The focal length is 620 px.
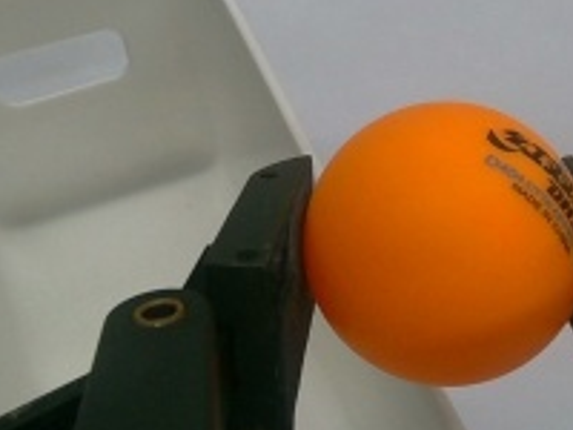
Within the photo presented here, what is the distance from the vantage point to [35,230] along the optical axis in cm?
24.4

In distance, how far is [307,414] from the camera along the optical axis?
0.217 meters

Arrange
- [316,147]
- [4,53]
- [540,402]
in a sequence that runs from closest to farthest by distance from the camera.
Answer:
1. [4,53]
2. [540,402]
3. [316,147]

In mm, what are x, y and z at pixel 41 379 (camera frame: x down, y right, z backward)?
(55, -80, -221)

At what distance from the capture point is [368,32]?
0.301m

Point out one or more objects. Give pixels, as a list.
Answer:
- ball [442, 239]

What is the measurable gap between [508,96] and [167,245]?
6.66 inches

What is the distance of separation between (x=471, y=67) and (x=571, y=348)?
140 millimetres

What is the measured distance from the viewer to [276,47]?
0.973 feet

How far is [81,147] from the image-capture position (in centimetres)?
22.8

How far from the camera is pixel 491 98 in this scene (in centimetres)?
28.3

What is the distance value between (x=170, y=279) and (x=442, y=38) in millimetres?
174

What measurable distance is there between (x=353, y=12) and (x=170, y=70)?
0.128 metres

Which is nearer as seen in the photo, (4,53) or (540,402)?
(4,53)

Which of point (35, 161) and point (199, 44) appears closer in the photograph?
point (199, 44)

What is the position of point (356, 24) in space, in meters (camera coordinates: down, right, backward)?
(-0.094, 0.035, -0.303)

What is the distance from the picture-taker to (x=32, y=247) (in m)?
0.242

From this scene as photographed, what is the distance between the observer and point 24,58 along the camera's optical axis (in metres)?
0.282
